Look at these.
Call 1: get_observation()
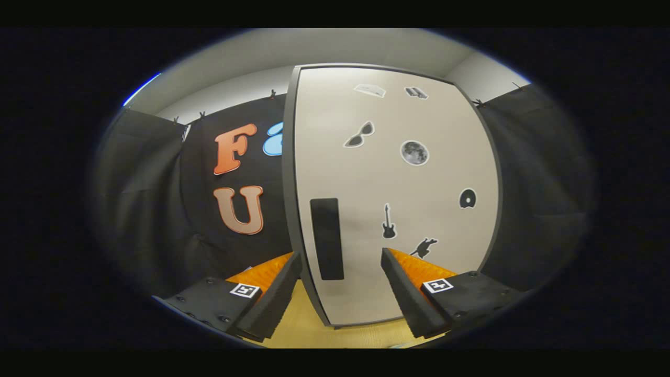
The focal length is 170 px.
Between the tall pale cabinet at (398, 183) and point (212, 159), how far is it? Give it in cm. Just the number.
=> 108.9
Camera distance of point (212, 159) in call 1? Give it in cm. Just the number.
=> 83.8
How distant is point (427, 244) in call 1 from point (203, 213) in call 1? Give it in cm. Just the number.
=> 107.9
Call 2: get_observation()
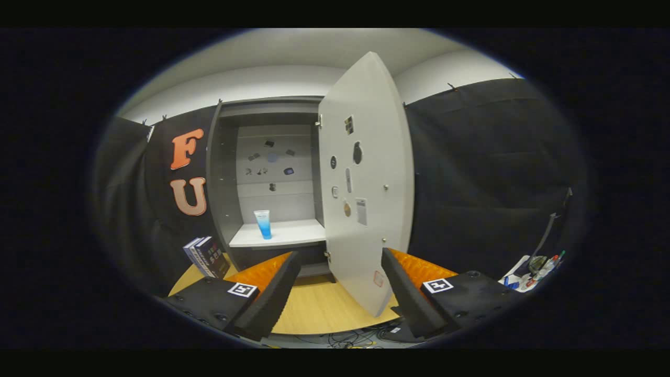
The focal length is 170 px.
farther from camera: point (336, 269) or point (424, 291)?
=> point (336, 269)
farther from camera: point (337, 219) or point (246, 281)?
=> point (337, 219)
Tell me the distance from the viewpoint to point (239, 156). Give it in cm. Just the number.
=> 67.7
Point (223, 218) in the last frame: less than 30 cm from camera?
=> No.
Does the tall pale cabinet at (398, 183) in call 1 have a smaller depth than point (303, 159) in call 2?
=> Yes.
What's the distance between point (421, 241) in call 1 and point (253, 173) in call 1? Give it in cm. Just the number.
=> 83.3
